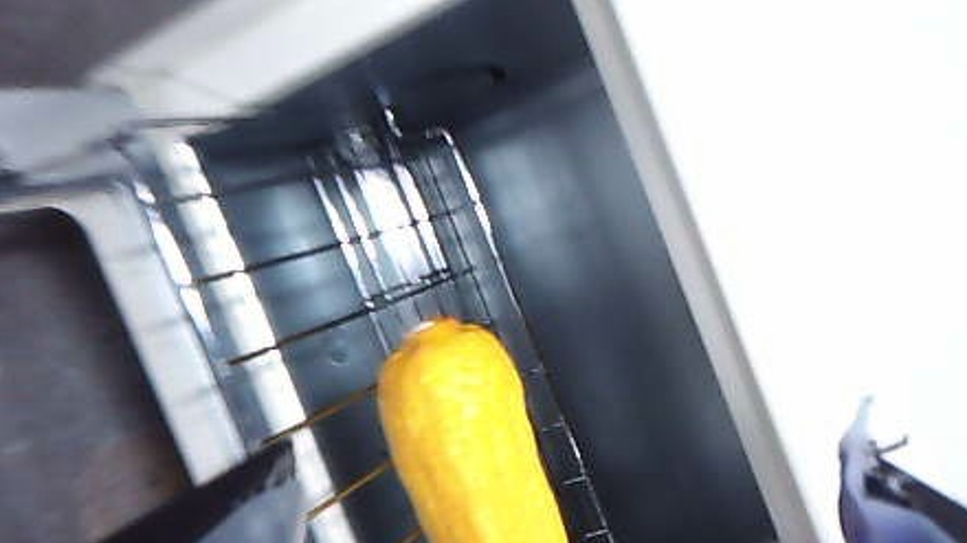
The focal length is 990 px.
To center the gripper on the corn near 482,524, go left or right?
Left
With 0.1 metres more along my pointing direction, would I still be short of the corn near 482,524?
Yes
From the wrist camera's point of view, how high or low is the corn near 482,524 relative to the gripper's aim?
Down: 0.102 metres
